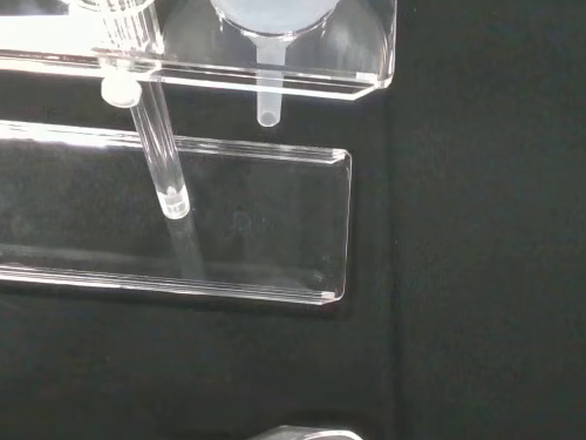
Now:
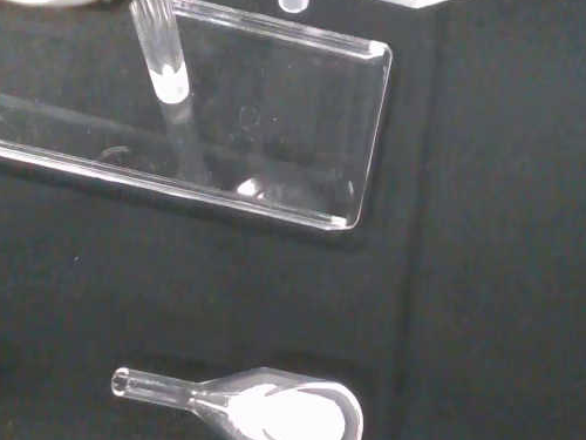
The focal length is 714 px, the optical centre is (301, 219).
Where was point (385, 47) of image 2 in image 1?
[344, 152]
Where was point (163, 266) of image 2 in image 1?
[184, 354]
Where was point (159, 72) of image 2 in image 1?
[165, 192]
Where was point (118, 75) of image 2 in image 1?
[129, 203]
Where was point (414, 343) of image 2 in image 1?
[408, 390]
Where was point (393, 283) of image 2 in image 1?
[382, 341]
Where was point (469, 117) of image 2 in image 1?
[422, 198]
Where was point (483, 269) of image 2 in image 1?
[456, 319]
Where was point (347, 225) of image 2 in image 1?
[336, 297]
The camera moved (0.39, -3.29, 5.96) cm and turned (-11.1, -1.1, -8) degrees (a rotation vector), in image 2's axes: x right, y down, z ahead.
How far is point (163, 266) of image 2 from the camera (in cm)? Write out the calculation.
In image 1: (184, 354)
Lens distortion: small
With the camera's turn undone = (184, 354) rotated by (11.1, 1.1, 8) degrees = (192, 198)
Parallax in y = 198 - 266 = -68 px
Pixels from centre = 198 - 219 = -21 px
Depth = (focal length * move down - pixels from centre * move ahead) / parallax = (714 * (-3.29) - (-21) * 5.96) / (-68) = (-2349.06 - (-125.16)) / (-68) = -2223.9 / (-68) = 32.7 cm
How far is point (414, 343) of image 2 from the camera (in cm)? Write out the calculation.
In image 1: (408, 390)
Lens distortion: small
With the camera's turn undone = (408, 390) rotated by (11.1, 1.1, 8) degrees = (404, 263)
Parallax in y = 263 - 343 = -80 px
Pixels from centre = 263 - 219 = 44 px
Depth = (focal length * move down - pixels from centre * move ahead) / parallax = (714 * (-3.29) - 44 * 5.96) / (-80) = (-2349.06 - 262.24) / (-80) = -2611.3 / (-80) = 32.6 cm
